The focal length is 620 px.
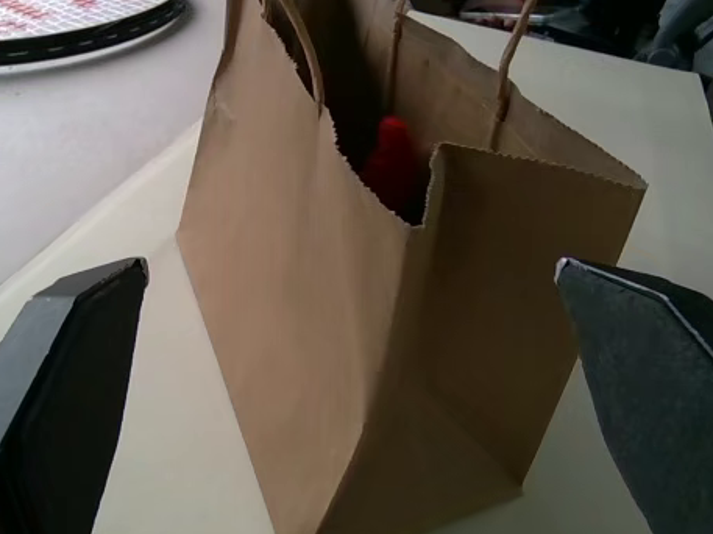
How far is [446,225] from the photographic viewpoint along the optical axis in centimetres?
14.4

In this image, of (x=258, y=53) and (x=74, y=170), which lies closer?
(x=258, y=53)

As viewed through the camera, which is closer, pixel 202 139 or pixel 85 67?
pixel 202 139

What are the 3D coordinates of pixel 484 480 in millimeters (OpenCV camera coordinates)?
(46, 77, 229)

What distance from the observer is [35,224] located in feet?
1.109

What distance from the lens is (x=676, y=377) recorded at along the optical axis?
0.078 metres

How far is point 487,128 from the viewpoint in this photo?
0.202 metres

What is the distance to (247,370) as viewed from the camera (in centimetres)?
25.1

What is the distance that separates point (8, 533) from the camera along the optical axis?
62 millimetres

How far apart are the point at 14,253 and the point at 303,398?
0.670 ft

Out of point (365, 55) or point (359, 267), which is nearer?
point (359, 267)

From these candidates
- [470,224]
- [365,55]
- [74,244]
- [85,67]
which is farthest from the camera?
[85,67]

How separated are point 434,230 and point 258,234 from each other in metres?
0.115

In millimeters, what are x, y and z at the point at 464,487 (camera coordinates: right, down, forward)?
(38, 78, 224)

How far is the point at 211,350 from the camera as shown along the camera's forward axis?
283 mm

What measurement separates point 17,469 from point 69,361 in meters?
0.013

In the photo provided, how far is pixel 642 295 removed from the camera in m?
0.086

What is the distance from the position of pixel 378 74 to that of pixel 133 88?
302mm

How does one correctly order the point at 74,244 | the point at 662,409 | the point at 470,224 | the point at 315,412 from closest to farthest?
the point at 662,409
the point at 470,224
the point at 315,412
the point at 74,244

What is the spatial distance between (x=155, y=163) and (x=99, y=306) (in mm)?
347

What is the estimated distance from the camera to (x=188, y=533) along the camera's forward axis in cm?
21.7

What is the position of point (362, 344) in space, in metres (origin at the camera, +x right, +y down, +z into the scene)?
(0.002, 0.021, 0.169)

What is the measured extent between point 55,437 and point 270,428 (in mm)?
171
